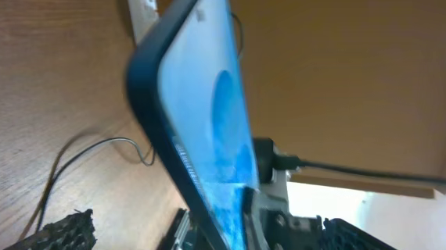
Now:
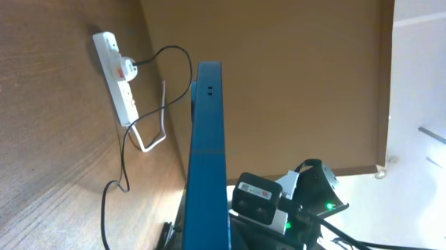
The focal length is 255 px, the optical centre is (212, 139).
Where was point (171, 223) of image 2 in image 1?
[186, 210]
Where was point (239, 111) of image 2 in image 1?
[283, 99]
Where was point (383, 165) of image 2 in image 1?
[443, 192]
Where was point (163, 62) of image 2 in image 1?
hidden
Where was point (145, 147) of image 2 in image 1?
hidden
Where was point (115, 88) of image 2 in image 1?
hidden
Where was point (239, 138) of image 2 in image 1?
[277, 129]
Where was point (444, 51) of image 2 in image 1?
out of view
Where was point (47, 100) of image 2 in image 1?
[52, 62]
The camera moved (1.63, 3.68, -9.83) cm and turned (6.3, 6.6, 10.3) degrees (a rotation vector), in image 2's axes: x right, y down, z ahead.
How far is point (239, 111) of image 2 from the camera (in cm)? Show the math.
Match in image 1: (283, 99)
Lens distortion: small
With the camera's turn undone = (283, 99) rotated by (-6.3, -6.6, -10.3) degrees = (246, 119)
Shift in y = 119 - 111 = 8 px, too small to triangulate
Estimated depth ≈ 95.6 cm
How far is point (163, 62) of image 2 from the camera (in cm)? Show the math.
Match in image 1: hidden, so can't triangulate
Estimated depth ≈ 93.1 cm
